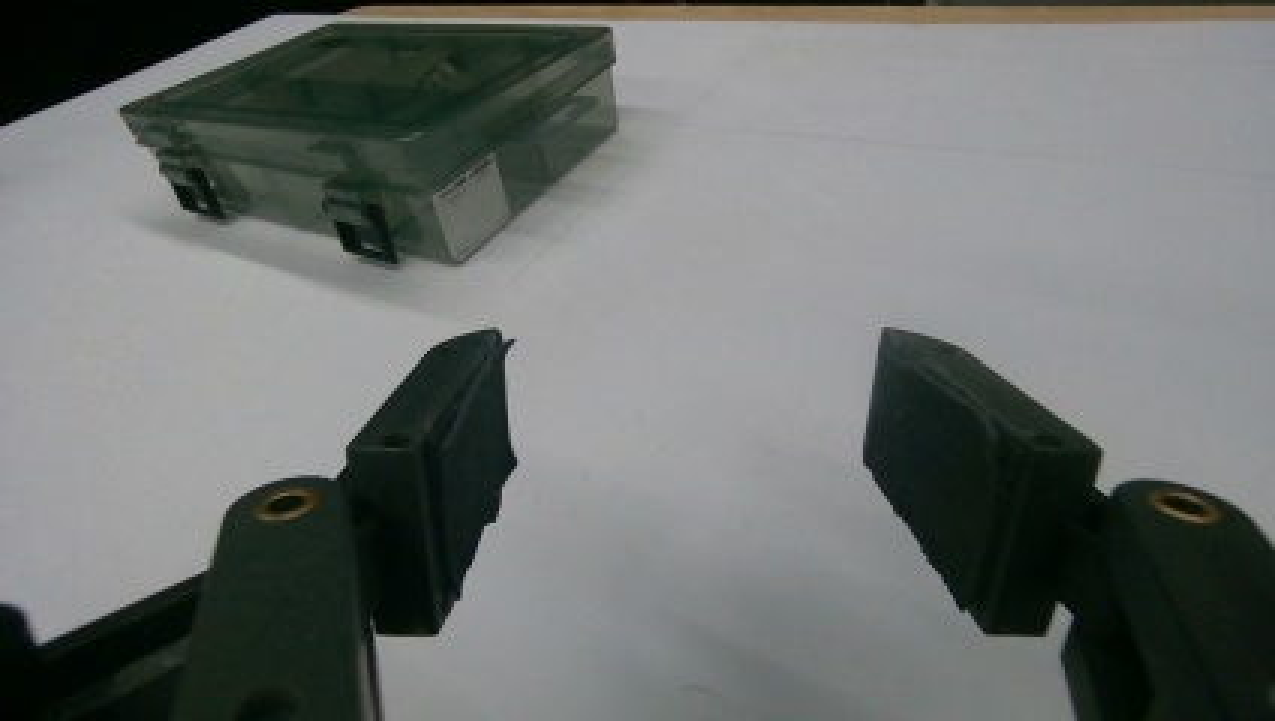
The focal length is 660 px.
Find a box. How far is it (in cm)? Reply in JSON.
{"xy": [383, 127], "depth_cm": 22.7}
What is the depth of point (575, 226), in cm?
26.1
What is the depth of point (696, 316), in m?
0.211
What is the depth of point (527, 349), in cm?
21.0
